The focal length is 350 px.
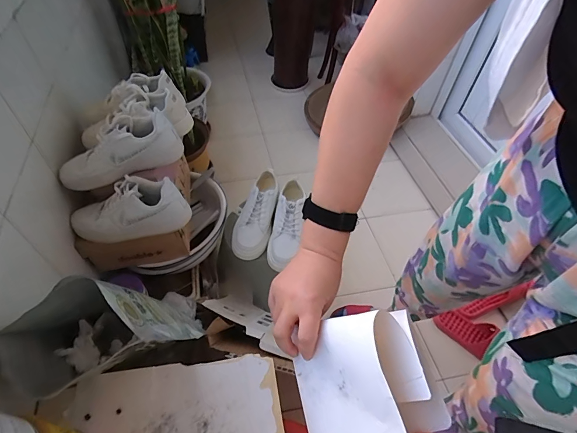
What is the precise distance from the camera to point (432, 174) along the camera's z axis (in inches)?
55.89

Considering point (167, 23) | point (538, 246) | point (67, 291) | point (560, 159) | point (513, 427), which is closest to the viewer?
point (513, 427)

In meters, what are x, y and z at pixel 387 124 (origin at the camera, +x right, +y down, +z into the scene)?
(0.104, -0.098, 0.382)

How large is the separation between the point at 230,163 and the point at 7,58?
0.89m

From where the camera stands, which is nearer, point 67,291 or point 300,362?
point 300,362

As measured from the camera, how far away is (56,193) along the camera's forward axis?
2.360ft

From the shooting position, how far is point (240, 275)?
3.600 feet

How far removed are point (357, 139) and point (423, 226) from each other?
3.766 feet

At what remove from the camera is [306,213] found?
450mm

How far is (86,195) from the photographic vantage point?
0.79 metres

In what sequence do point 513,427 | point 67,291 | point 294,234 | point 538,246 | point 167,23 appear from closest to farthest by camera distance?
point 513,427 → point 538,246 → point 67,291 → point 294,234 → point 167,23

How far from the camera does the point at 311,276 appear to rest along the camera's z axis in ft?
1.36

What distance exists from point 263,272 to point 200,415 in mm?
485

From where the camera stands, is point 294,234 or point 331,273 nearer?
point 331,273

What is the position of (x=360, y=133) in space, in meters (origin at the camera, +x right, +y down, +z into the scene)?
(0.077, -0.089, 0.384)

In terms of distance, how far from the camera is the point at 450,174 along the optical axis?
1.42 meters

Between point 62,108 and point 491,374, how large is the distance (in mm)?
1073

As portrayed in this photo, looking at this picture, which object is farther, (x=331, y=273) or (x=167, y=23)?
(x=167, y=23)

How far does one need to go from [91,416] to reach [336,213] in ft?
1.69

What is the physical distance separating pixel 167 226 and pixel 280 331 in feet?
1.54

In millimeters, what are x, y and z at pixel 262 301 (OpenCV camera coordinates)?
(-84, 264, 1074)

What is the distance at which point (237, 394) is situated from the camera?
1.899 feet

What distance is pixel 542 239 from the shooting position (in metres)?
0.42
